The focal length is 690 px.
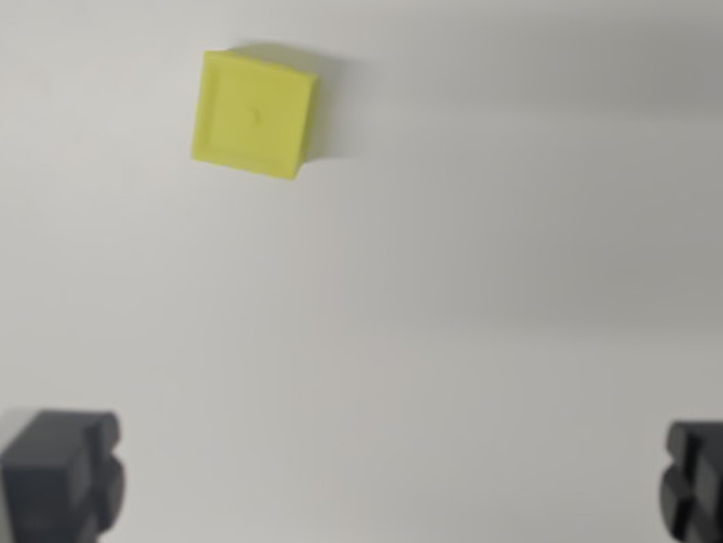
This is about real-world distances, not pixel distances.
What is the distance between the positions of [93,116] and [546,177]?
0.877ft

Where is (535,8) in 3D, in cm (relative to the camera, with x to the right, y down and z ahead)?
(9.8, -14.8, 38.4)

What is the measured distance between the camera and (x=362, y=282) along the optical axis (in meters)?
0.437

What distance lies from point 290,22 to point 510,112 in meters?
0.136

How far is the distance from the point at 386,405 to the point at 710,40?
11.76 inches

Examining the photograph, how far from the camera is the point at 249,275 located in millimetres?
436

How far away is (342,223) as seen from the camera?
0.424 meters

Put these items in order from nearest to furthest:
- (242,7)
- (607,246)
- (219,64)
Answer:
(219,64)
(242,7)
(607,246)

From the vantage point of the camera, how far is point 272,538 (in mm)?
495

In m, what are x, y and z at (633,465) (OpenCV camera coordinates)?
(0.188, 0.134, 0.475)

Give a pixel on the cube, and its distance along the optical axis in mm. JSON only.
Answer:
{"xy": [254, 111], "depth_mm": 354}

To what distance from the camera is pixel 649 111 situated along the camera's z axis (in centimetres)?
40.1

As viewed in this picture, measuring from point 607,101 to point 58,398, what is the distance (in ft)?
1.279

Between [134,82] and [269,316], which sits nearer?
[134,82]

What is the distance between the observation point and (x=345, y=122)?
0.405 metres

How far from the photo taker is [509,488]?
48.3cm

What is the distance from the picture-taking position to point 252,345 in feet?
1.479
